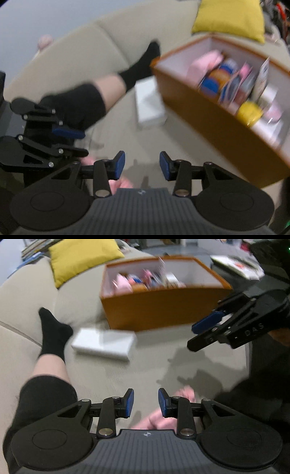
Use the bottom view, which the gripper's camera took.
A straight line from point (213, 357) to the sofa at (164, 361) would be 11 centimetres long.
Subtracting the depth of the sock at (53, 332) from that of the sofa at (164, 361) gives -7 centimetres.
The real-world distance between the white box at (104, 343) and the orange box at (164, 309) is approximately 15 centimetres.
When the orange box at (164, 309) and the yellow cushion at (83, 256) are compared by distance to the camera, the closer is the orange box.
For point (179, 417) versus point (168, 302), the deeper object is point (168, 302).
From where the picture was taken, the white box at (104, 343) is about 29 centimetres away.
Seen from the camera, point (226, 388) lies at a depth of 24 centimetres.
